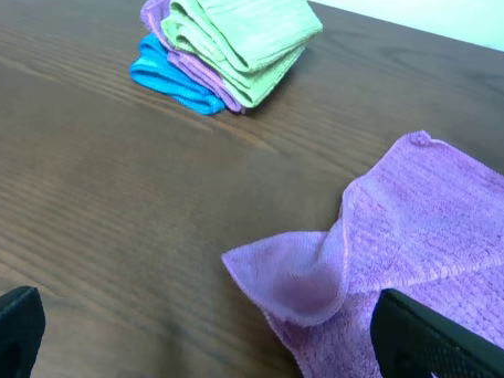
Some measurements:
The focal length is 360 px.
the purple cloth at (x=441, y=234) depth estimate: 25.0 centimeters
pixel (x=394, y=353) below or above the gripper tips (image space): below
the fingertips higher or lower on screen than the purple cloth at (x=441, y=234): lower
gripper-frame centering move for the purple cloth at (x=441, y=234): 16.7 centimeters to the right, then 7.2 centimeters down
